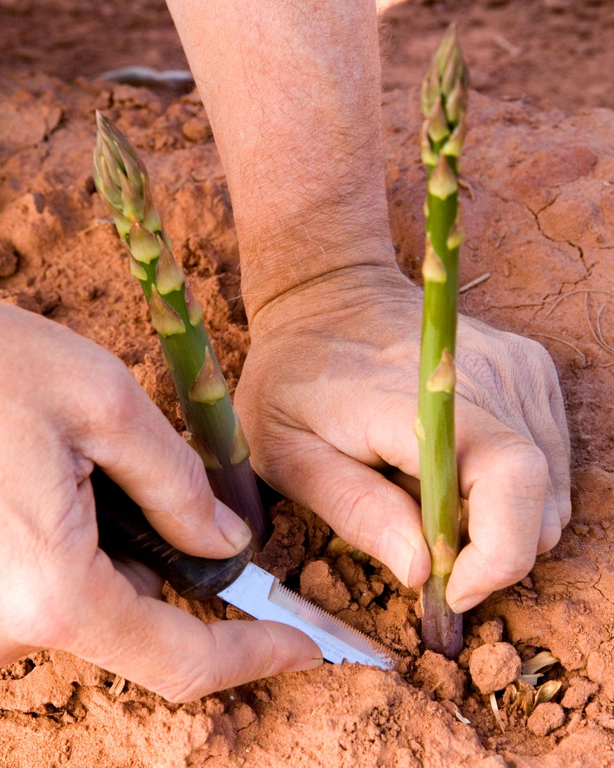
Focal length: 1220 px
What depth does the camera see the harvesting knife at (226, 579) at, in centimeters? 39.2
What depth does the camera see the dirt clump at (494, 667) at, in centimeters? 40.3
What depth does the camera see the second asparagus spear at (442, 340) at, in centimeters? 34.5
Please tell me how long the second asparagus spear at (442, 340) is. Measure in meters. 0.176
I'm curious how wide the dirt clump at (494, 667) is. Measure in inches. 0.6
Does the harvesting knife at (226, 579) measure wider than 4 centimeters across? No
